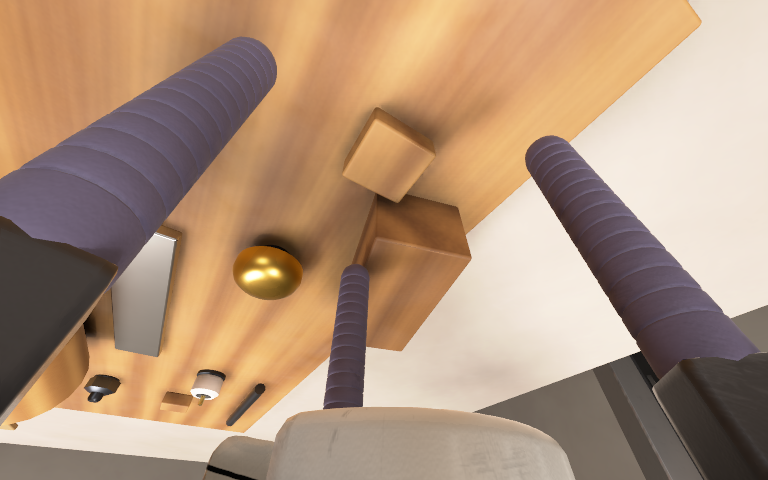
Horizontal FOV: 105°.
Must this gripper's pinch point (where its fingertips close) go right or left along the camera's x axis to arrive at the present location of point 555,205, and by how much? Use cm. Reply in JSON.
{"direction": "right", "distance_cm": 5.6}

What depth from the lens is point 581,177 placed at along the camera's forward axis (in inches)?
3.77

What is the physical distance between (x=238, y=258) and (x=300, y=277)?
0.047 metres

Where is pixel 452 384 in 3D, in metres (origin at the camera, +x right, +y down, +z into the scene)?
(0.119, 0.252, 0.519)

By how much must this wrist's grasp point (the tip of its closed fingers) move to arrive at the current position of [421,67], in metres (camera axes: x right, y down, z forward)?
(0.017, -0.058, 0.011)

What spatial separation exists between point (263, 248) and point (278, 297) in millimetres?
42

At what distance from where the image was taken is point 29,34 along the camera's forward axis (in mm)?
140

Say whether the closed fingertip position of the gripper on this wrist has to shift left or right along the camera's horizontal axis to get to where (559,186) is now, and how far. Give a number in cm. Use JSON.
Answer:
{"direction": "right", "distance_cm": 5.7}

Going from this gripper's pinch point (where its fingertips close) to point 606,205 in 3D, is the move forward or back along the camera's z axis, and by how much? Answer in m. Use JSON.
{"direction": "back", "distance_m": 0.053}

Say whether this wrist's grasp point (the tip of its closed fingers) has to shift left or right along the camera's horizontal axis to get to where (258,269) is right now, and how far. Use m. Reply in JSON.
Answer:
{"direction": "left", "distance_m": 0.092}

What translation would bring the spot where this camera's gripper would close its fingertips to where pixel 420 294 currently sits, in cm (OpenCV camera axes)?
(2.3, 6.5, 6.3)

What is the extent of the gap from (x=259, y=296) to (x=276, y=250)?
0.042 metres

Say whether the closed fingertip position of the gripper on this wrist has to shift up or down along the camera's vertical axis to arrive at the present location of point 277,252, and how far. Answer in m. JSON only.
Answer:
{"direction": "down", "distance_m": 0.038}

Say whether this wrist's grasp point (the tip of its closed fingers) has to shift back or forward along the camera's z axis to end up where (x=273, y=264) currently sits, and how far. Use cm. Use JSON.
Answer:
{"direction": "forward", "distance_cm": 7.7}

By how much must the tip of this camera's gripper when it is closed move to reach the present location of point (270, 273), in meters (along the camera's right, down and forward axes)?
(-0.084, 0.053, 0.077)

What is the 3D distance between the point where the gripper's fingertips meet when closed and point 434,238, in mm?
56

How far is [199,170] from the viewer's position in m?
0.060

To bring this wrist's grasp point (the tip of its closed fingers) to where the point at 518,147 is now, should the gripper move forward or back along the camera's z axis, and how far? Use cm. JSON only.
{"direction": "forward", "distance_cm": 4.1}

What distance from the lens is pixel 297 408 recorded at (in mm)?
619

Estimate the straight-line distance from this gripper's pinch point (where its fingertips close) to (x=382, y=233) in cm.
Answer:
3.9
